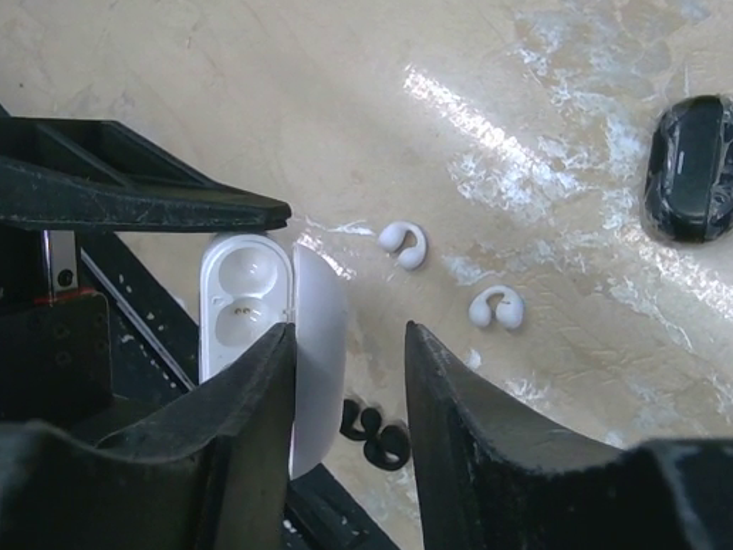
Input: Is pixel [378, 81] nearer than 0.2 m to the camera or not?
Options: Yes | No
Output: No
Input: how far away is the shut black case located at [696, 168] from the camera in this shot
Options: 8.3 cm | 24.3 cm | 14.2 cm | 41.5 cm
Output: 24.3 cm
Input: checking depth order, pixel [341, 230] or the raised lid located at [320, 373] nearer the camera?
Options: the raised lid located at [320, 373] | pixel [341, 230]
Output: the raised lid located at [320, 373]
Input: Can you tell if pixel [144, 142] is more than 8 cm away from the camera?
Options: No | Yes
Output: Yes
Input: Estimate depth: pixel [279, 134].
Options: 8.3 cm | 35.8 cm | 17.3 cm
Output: 35.8 cm
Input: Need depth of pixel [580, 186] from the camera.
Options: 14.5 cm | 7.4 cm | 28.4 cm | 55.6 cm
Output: 28.4 cm
